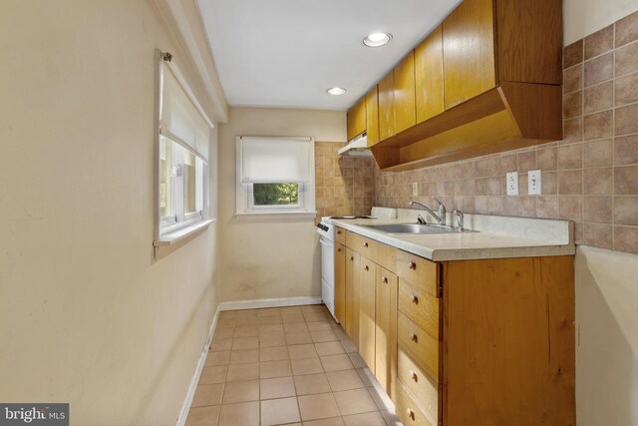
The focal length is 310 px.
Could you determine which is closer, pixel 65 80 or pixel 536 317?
pixel 65 80

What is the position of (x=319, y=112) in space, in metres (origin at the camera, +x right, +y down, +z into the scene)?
(0.01, -1.16, 3.60)

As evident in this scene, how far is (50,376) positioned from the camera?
621mm

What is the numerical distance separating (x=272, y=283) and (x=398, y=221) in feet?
5.37

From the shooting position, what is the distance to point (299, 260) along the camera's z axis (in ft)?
11.7

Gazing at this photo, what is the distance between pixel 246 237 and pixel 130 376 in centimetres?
248

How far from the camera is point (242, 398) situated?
1919 mm

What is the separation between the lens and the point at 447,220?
2.22 m

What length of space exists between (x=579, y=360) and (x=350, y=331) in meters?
1.48

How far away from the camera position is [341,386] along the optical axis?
203 cm

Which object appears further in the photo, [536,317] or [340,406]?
[340,406]

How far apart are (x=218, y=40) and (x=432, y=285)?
197 cm

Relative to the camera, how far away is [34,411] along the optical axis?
58cm

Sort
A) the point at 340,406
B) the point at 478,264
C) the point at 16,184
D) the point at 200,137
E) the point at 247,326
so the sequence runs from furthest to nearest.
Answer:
the point at 247,326, the point at 200,137, the point at 340,406, the point at 478,264, the point at 16,184

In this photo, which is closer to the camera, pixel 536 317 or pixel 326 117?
pixel 536 317

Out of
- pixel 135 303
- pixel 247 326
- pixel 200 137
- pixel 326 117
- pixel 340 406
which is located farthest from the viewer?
pixel 326 117

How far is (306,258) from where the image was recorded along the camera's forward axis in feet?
11.8

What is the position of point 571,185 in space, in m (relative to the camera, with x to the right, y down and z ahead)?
(1.09, -0.12, 1.35)

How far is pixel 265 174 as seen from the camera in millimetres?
3482

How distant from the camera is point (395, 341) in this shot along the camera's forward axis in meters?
1.65

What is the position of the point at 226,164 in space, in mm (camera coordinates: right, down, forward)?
(-1004, -532, 3406)

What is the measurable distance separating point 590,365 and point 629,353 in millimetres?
183

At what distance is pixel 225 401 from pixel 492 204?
1973 mm
